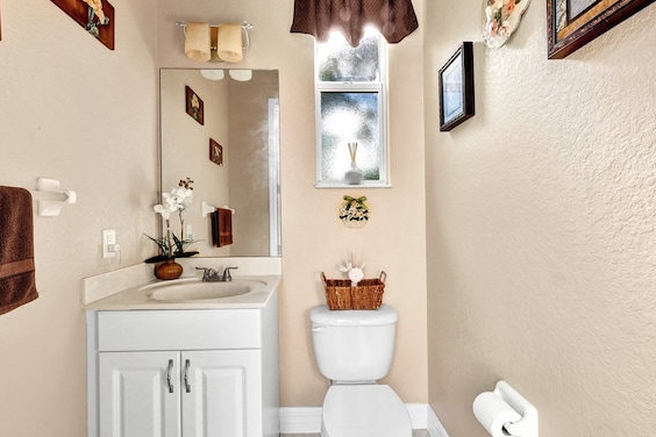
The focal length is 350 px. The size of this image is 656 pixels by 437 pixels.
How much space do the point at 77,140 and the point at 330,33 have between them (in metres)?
1.34

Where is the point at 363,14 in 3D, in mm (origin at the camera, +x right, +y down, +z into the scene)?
(190, -1098, 1882)

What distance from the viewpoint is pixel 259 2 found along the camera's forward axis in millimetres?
1964

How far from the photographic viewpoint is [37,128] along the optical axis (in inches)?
42.9

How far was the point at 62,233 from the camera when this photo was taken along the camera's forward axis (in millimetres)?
1194

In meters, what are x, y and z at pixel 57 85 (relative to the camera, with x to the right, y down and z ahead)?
(-0.93, -0.46, 1.18)

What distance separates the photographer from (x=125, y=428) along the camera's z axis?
1289 millimetres

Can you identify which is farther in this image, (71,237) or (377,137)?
(377,137)

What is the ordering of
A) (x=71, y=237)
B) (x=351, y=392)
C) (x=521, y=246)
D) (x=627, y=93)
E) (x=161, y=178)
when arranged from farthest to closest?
1. (x=161, y=178)
2. (x=351, y=392)
3. (x=71, y=237)
4. (x=521, y=246)
5. (x=627, y=93)

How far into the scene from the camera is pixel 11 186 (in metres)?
0.98

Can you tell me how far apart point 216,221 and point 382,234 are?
3.09 ft

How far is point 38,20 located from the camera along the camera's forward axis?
1113mm

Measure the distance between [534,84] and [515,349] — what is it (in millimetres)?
777

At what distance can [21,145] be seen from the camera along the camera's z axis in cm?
102

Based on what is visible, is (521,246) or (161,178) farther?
(161,178)

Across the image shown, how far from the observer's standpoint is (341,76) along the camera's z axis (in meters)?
2.02

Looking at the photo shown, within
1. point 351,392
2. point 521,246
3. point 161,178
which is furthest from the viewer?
point 161,178

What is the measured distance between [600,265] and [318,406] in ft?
5.46

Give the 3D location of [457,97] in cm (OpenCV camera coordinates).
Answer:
(52, -49, 141)

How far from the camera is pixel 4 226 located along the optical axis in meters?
0.89

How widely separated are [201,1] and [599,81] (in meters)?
2.01

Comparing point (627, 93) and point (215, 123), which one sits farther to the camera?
point (215, 123)

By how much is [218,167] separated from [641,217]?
71.7 inches
